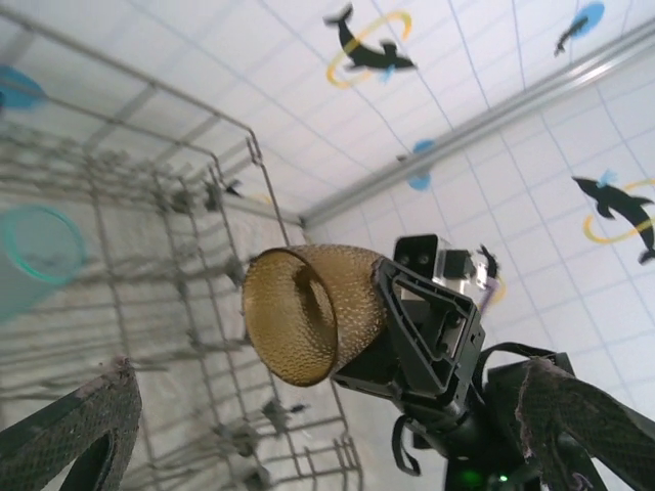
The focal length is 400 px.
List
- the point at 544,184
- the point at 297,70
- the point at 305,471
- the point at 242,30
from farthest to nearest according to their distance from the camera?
1. the point at 544,184
2. the point at 305,471
3. the point at 297,70
4. the point at 242,30

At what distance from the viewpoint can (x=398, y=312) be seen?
22.0cm

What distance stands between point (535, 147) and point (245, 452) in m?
0.706

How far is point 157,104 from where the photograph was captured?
0.492 meters

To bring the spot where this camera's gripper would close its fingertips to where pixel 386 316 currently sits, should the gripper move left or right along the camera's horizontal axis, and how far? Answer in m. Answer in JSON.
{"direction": "right", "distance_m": 0.031}

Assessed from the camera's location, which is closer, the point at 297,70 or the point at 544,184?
the point at 297,70

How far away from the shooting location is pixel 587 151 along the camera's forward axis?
27.58 inches

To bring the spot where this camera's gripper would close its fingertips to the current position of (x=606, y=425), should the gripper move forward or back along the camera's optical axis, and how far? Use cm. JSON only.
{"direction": "back", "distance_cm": 2.7}

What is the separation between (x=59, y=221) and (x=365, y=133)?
531 millimetres

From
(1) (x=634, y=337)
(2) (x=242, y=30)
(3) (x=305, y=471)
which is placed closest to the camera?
(2) (x=242, y=30)

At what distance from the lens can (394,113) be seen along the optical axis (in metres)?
0.674

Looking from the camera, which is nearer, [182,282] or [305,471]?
[182,282]

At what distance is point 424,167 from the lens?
0.832m

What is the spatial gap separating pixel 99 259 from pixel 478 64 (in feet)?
1.972

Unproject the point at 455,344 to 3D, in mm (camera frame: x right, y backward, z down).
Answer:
(76, -236, 57)

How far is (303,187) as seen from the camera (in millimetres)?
823

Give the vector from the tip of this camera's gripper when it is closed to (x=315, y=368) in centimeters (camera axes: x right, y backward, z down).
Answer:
(-0.7, -11.8, 3.2)

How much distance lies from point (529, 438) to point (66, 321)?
0.424 meters

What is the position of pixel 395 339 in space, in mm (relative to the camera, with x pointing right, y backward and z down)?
(38, -221, 50)

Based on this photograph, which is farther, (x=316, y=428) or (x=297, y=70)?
(x=316, y=428)

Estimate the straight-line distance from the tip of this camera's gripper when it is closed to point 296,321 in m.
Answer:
0.139

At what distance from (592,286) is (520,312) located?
0.123 metres

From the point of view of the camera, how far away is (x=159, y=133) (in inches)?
21.11

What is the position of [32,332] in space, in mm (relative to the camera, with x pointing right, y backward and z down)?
(-268, -361, 78)

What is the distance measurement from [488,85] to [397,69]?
209 millimetres

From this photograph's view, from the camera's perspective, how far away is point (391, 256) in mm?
861

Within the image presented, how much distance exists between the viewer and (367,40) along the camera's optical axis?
50.4 centimetres
